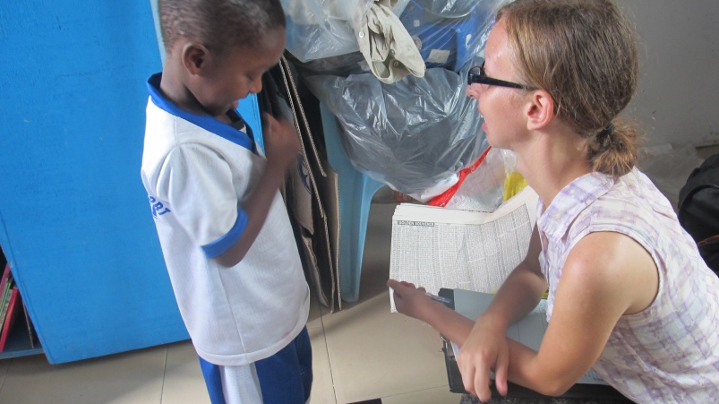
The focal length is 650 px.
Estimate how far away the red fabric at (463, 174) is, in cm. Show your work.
Edges: (428, 205), (490, 149)
True span: about 23.0 cm
Span in pixels = sqrt((490 - 428)^2 + (205 - 149)^2) = 84 px
Distance = focal length * true span / span in pixels = 650 * 23.0 / 84 = 178.0 cm
